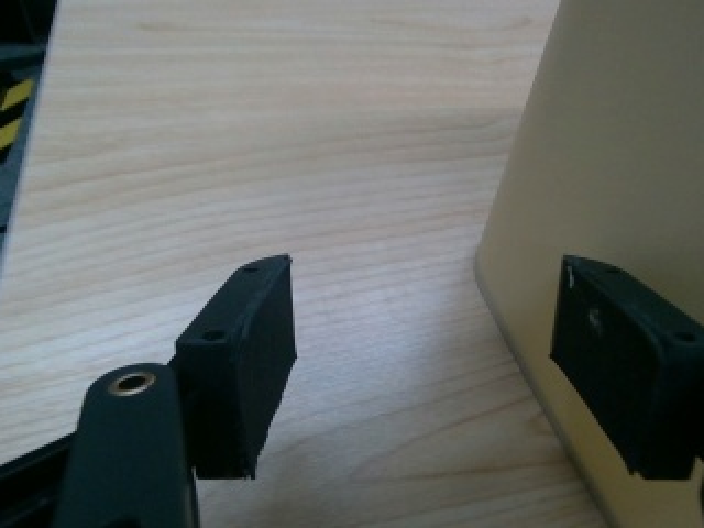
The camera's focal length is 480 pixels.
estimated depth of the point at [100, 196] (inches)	6.5
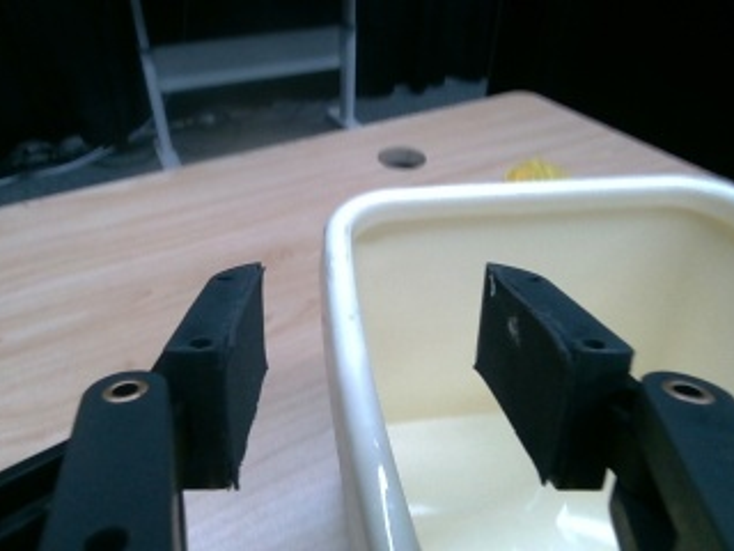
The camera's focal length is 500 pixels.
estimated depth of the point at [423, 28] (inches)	86.6
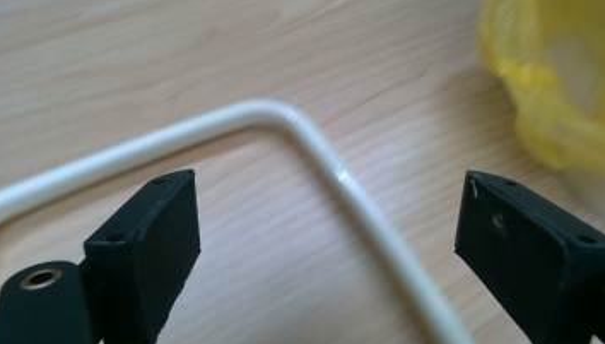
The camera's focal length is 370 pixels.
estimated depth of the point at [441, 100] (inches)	8.0
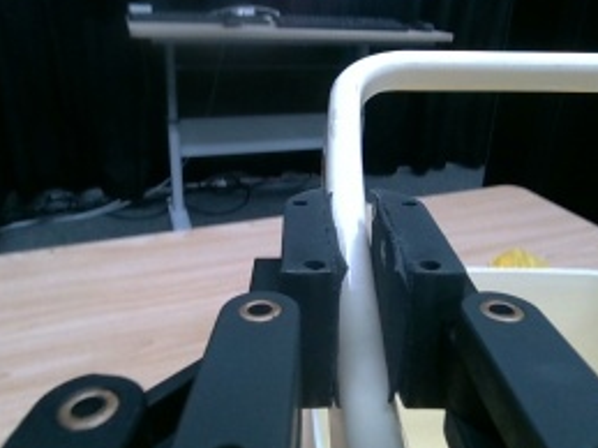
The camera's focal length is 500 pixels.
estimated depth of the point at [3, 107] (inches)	71.1
